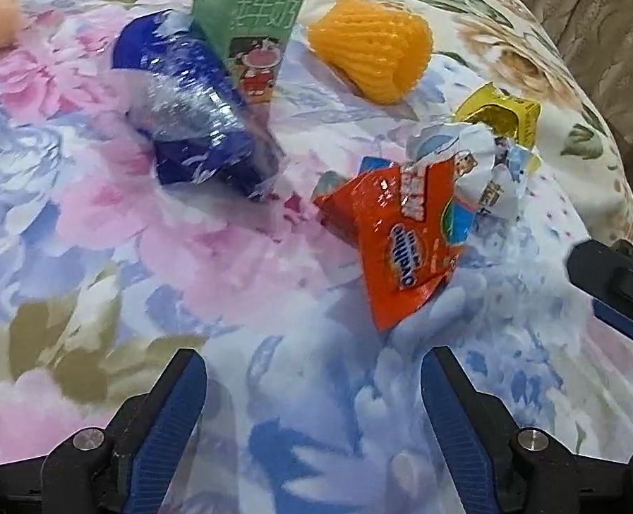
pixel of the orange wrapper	(405, 240)
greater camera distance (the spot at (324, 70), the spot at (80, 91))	The spot at (324, 70)
